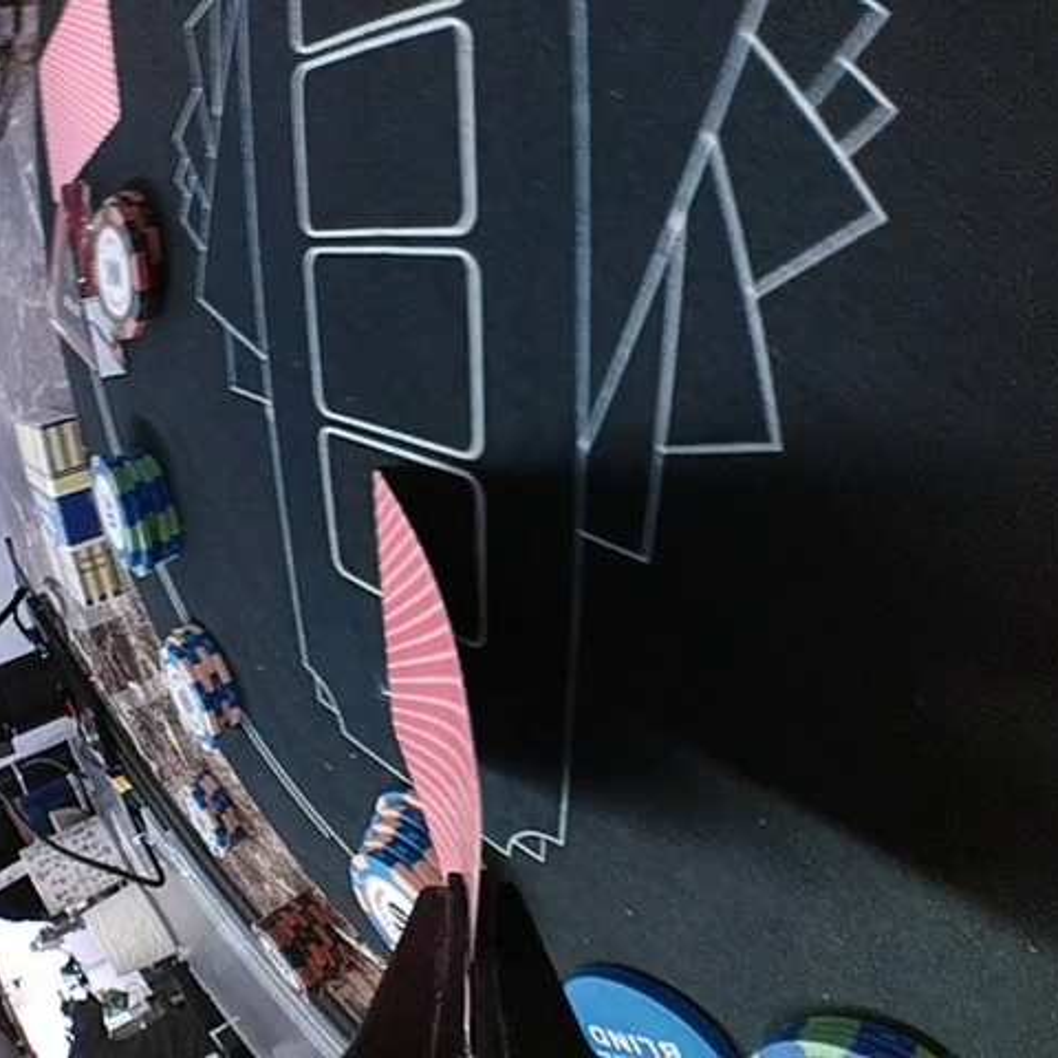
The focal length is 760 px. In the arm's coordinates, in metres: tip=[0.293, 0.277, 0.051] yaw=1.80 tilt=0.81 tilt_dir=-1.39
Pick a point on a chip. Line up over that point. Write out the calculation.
Chip: at (631, 1015)
Where the gripper would land: (628, 787)
Offset right in the picture ≈ 0.012 m
Offset up in the picture ≈ -0.058 m
Picture right, in the arm's axes = (cos(yaw), sin(yaw)) = (cos(1.80), sin(1.80)) = (-0.227, 0.974)
Picture up, in the arm's axes = (-sin(yaw), cos(yaw)) = (-0.974, -0.227)
Move = offset right · picture right + offset up · picture up = 0.012 · (-0.227, 0.974) + (-0.058) · (-0.974, -0.227) = (0.054, 0.025) m
Target = tip + move = (0.293, 0.277) + (0.054, 0.025) = (0.347, 0.302) m
Distance to move = √(0.054² + 0.025²) = 0.060 m
Already lined up (within 0.02 m)? 0.060 ≥ 0.02, so no
